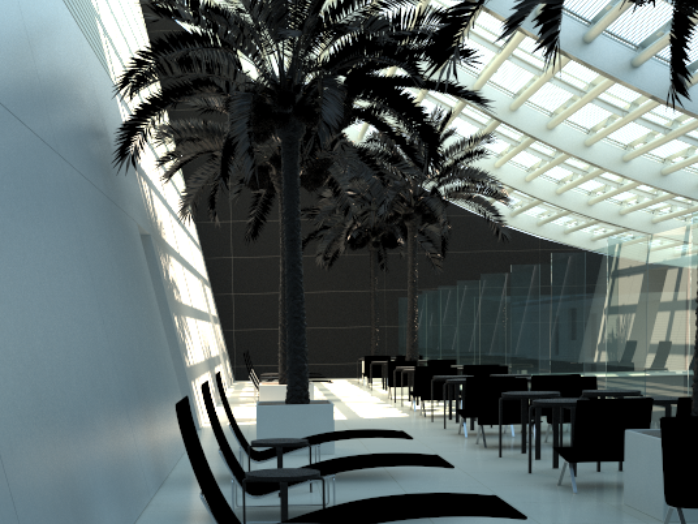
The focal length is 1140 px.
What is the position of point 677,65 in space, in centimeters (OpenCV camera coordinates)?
(309, -179, 1159)

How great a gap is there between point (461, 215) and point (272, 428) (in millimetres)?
26614

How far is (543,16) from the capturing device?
842cm

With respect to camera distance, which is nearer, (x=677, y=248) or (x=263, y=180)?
(x=677, y=248)

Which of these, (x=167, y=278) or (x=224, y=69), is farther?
(x=167, y=278)

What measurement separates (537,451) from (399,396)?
45.9ft

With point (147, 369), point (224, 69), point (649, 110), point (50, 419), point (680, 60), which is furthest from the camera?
point (649, 110)

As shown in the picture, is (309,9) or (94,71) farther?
(94,71)

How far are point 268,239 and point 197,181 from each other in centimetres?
1930

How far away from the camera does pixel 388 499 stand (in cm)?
725

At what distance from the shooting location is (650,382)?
14.5m

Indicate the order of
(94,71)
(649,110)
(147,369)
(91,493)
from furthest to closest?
(649,110)
(94,71)
(147,369)
(91,493)

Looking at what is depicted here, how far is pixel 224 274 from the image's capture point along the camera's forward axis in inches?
1557

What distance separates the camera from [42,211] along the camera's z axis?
8.82 meters

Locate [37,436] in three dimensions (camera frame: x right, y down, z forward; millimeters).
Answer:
(-1814, 990, 6454)

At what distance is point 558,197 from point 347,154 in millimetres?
15549

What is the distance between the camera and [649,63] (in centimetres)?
2164

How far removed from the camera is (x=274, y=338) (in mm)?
39548

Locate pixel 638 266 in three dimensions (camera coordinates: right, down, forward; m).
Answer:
(3.61, 0.10, 14.79)

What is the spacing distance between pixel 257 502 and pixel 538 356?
431 inches

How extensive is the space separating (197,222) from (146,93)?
10820mm

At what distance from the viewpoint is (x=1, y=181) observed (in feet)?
24.8

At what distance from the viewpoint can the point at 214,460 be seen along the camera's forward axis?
13863 mm
